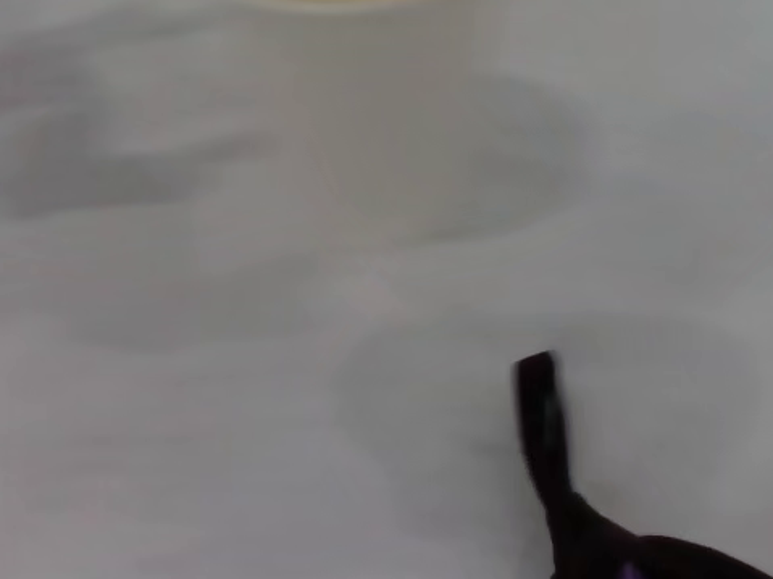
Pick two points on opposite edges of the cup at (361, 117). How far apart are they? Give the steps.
Real span ≈ 6.4 cm
Edges: (270, 117), (473, 117)
Span in pixels = 473 - 270 = 203 px
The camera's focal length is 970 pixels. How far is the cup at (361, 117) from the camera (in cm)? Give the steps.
Depth = focal length * real span / span in pixels = 970 * 6.4 / 203 = 30.6 cm
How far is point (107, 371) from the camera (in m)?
0.252
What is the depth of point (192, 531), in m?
0.225
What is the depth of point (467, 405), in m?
0.242
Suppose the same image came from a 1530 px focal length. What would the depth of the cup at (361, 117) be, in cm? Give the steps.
Depth = focal length * real span / span in pixels = 1530 * 6.4 / 203 = 48.2 cm
